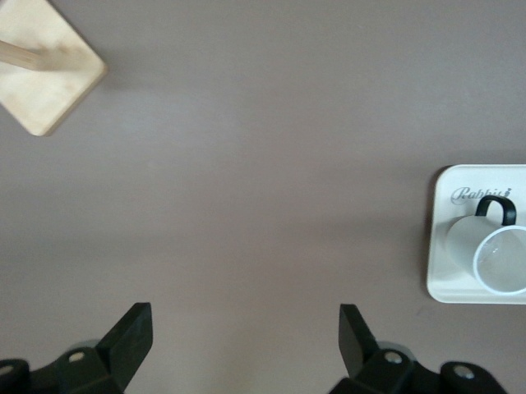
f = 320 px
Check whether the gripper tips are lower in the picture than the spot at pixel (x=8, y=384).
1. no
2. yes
1
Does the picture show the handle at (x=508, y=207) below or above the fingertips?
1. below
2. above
2
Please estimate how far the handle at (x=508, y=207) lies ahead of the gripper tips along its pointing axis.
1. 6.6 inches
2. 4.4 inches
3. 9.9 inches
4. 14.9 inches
3
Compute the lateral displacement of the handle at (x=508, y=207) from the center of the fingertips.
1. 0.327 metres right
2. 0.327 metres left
1
